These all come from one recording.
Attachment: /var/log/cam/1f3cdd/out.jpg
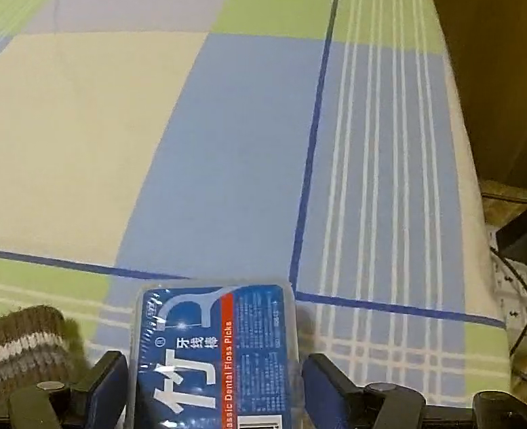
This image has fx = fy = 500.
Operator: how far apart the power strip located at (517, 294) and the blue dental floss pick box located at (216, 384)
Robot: roughly 0.497 meters
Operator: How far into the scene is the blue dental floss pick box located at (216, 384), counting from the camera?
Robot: Its depth is about 0.136 meters.
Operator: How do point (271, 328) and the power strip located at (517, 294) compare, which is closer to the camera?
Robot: It looks like point (271, 328) is nearer.
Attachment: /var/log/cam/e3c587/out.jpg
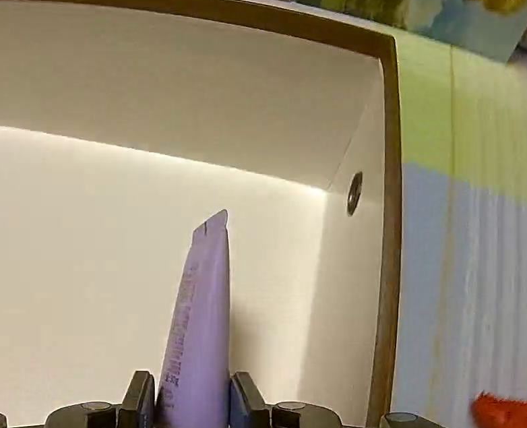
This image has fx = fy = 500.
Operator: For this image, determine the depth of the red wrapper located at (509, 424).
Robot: Estimated at 0.219 meters.
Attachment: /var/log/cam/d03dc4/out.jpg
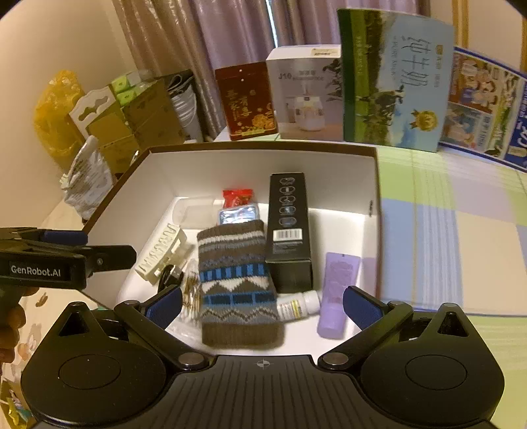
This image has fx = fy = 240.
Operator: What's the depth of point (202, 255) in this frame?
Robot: It's 0.286 meters away.
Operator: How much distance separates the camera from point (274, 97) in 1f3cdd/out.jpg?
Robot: Estimated at 0.274 meters.
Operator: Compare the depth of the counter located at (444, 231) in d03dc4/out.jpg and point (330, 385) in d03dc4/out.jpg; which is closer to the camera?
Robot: It looks like point (330, 385) in d03dc4/out.jpg is nearer.
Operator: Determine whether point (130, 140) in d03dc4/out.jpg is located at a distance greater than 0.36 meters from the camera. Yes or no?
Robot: Yes.
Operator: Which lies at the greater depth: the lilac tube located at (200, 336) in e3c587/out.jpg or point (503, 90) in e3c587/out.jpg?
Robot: Point (503, 90) in e3c587/out.jpg.
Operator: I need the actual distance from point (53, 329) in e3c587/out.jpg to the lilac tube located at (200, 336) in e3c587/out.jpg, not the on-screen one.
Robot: 0.139 meters or so.
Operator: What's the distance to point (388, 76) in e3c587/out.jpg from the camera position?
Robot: Estimated at 0.199 meters.
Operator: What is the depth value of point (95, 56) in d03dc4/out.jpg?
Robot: About 1.055 meters.
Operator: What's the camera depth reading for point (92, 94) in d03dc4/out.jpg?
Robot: Its depth is about 0.954 meters.
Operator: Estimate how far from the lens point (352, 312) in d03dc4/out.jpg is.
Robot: Depth: 0.120 meters.
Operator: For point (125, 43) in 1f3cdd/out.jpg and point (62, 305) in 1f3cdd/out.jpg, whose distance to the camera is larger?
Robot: That's point (125, 43) in 1f3cdd/out.jpg.
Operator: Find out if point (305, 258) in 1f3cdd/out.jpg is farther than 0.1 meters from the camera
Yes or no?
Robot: Yes.
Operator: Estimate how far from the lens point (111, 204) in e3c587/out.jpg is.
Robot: 0.273 meters.
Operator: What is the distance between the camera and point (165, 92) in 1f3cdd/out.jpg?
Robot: I'd estimate 0.278 meters.
